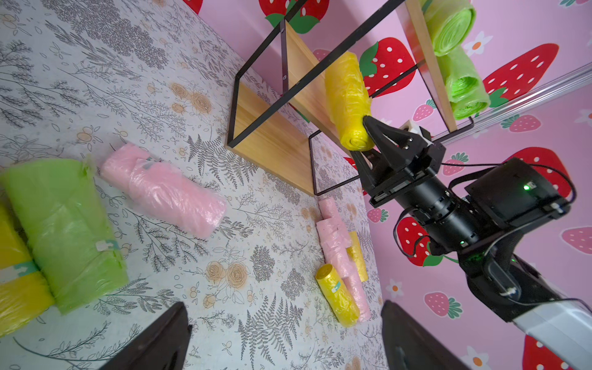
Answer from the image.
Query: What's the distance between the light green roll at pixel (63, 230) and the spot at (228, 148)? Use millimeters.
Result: About 268 mm
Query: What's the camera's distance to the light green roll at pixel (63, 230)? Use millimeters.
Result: About 184 mm
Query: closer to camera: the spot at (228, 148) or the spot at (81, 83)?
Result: The spot at (81, 83)
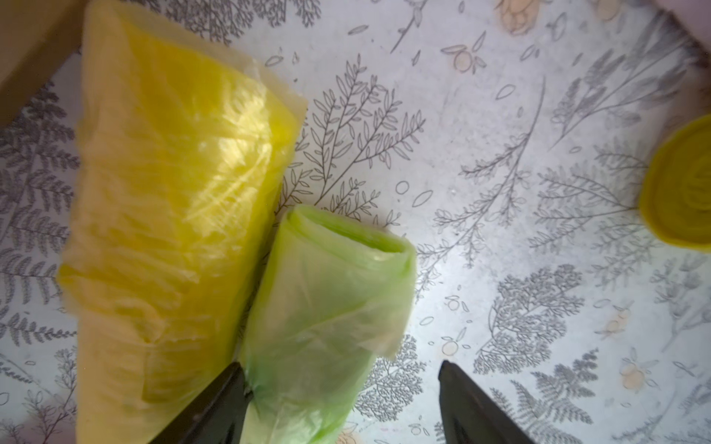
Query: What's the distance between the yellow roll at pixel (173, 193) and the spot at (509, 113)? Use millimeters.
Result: About 135 mm
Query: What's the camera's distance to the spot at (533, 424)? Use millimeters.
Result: About 156 mm
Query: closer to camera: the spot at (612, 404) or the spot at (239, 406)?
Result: The spot at (239, 406)
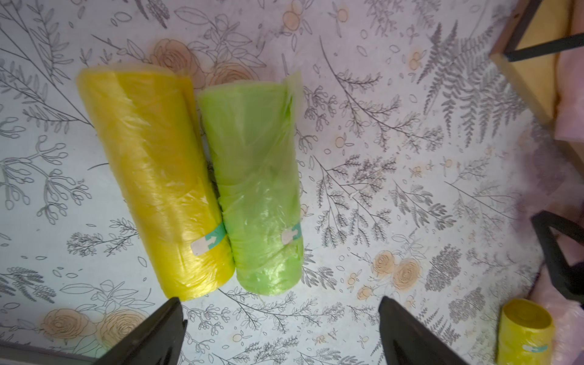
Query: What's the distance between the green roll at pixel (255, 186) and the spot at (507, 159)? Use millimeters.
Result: About 301 mm
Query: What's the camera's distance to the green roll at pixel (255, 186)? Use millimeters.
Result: About 122 mm
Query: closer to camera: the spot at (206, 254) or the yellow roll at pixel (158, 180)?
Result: The yellow roll at pixel (158, 180)
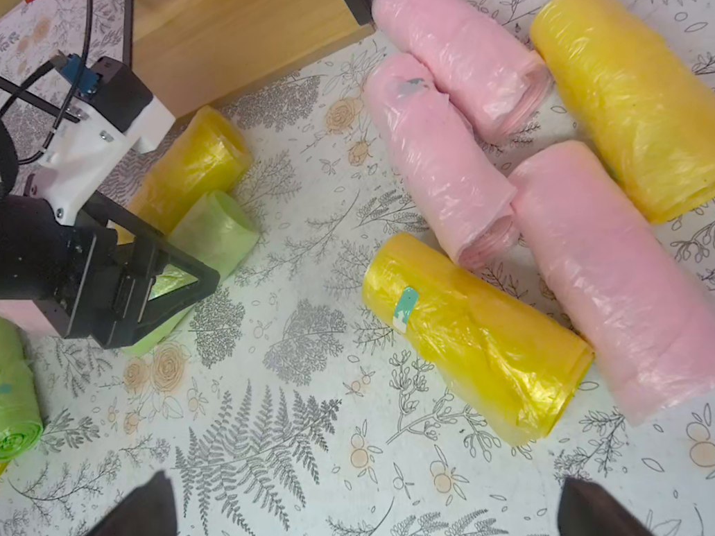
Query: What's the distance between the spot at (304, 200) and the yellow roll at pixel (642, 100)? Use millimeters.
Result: About 244 mm
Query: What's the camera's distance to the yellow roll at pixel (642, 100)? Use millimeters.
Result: About 245 mm
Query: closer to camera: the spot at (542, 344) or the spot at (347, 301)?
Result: The spot at (542, 344)
